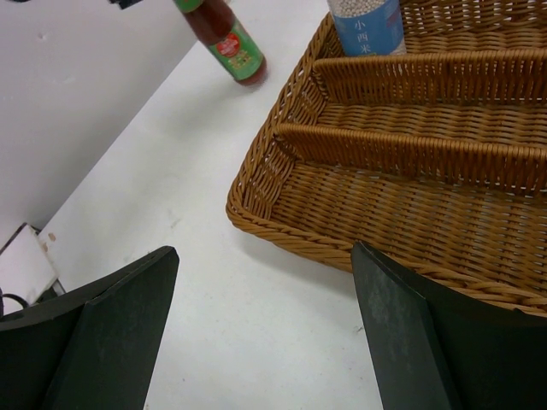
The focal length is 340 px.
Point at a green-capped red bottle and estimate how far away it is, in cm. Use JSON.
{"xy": [214, 21], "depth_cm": 38.7}
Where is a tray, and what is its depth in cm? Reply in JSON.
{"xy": [447, 196], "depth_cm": 26.8}
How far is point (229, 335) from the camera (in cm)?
30.8
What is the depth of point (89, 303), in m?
0.083
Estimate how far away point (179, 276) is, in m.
0.373
